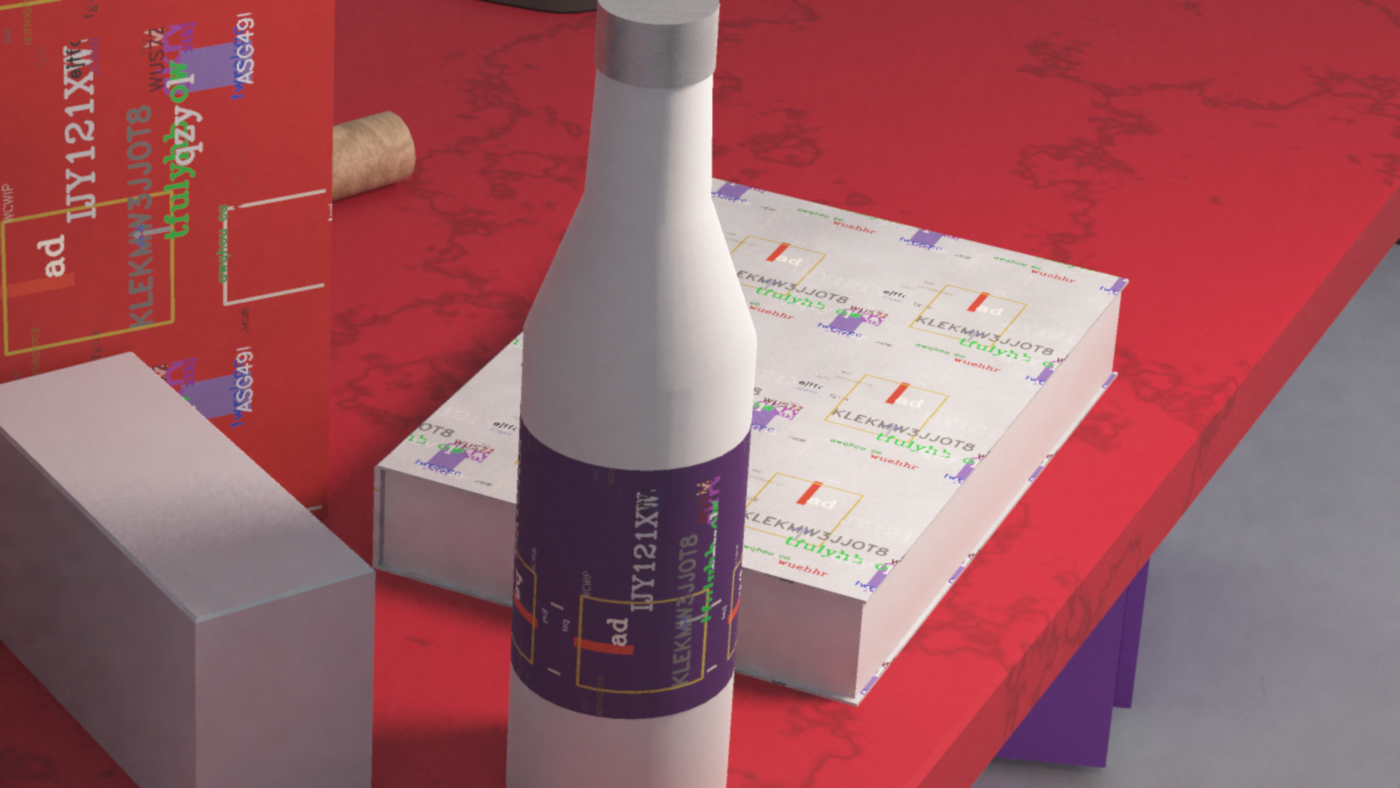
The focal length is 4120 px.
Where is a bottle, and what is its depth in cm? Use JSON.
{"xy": [634, 439], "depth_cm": 103.7}
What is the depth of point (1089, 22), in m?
1.60
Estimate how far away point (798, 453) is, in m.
1.22
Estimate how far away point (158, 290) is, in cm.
117.1
